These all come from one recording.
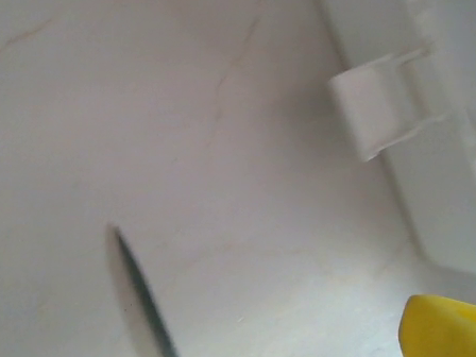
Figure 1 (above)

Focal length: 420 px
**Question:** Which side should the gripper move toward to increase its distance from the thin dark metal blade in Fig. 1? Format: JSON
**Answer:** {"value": "right"}

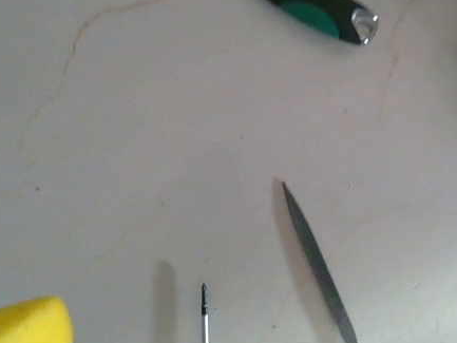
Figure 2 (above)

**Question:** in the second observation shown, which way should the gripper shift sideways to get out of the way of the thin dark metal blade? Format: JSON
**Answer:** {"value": "left"}

